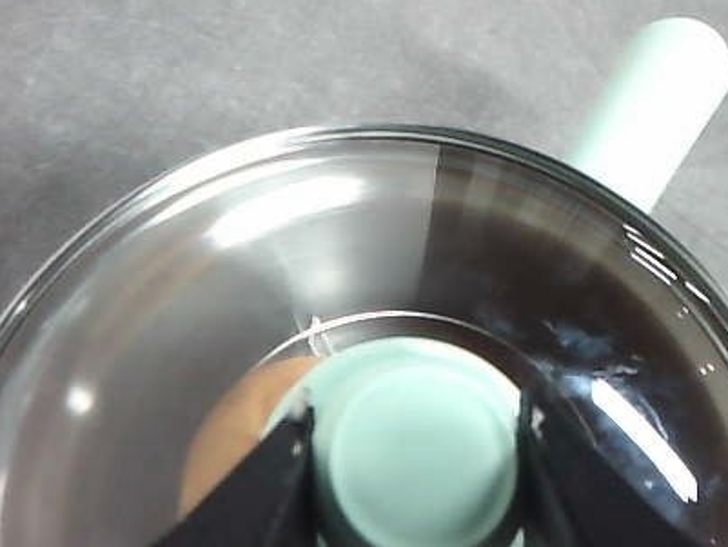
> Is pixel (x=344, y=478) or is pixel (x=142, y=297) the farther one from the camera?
pixel (x=142, y=297)
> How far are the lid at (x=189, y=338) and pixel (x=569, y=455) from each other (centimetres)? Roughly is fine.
roughly 9 cm
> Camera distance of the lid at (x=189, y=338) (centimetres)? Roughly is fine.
roughly 17 cm
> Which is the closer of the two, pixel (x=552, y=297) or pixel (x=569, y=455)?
pixel (x=569, y=455)
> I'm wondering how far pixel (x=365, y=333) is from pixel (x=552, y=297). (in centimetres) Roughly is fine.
roughly 4 cm
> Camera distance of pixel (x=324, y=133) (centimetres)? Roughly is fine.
roughly 17 cm
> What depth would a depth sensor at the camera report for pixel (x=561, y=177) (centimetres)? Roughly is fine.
roughly 18 cm
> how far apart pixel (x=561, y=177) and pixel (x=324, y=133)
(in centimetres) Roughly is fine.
roughly 5 cm
